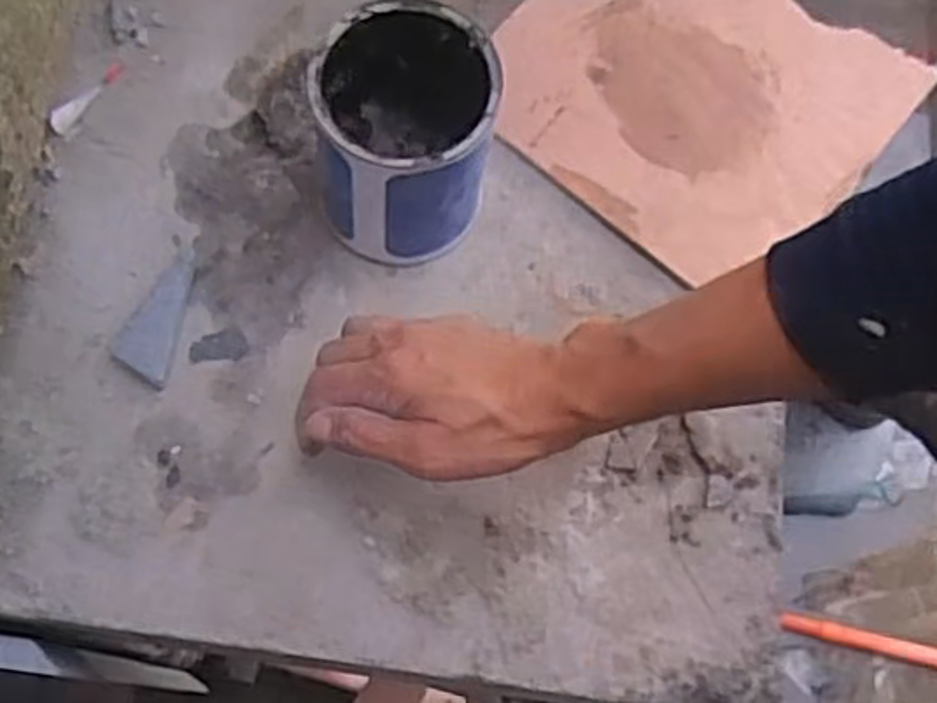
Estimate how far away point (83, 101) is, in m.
0.665
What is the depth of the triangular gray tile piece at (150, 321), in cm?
62.0
